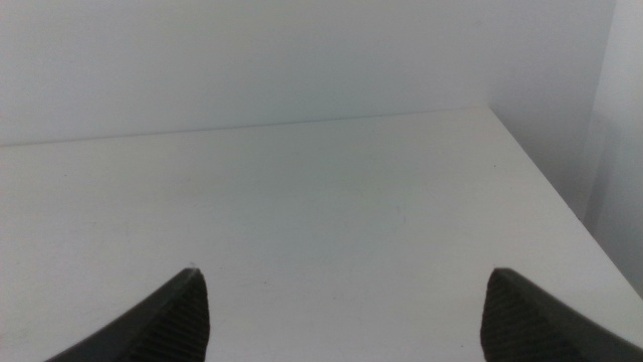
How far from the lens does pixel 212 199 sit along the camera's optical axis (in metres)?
0.484

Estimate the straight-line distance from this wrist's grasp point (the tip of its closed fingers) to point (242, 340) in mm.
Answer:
219

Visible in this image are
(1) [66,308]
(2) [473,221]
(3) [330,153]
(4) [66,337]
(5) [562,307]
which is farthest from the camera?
(3) [330,153]

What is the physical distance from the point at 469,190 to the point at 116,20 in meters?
0.467

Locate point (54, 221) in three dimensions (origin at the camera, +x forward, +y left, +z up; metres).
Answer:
(0.469, 0.267, -0.039)

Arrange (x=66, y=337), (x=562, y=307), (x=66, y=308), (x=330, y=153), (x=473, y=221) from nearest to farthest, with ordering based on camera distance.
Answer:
1. (x=562, y=307)
2. (x=66, y=337)
3. (x=66, y=308)
4. (x=473, y=221)
5. (x=330, y=153)

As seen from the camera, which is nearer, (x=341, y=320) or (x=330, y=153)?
(x=341, y=320)

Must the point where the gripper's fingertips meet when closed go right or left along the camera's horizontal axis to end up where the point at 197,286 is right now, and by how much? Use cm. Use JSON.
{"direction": "left", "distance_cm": 3.6}

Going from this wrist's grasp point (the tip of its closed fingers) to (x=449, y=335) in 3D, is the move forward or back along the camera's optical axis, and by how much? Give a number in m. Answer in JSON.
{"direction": "forward", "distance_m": 0.187}

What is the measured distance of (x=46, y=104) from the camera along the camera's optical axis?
62.4 cm

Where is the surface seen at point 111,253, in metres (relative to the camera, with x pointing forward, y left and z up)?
(0.413, 0.184, -0.064)

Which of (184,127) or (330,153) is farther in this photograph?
(184,127)

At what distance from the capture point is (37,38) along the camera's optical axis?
0.577 meters

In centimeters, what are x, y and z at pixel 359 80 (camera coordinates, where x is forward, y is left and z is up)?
(61.2, -6.0, 13.8)

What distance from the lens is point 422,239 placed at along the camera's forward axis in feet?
1.302

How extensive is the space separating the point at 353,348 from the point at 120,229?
26.7 cm

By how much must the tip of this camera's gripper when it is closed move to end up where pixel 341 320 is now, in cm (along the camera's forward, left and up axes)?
(20.6, -1.2, -6.6)

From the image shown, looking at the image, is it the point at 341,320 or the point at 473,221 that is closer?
the point at 341,320

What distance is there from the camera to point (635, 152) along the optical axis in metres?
0.537

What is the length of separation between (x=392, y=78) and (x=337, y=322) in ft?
1.262

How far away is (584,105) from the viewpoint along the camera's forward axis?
638 mm

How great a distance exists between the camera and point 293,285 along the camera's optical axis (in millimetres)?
359

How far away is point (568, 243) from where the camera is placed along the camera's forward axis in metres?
0.378

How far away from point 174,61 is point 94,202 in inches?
8.37

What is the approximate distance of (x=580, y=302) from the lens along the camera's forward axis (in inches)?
12.67

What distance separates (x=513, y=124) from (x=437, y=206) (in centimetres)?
28.8

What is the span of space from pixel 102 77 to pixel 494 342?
61.8 centimetres
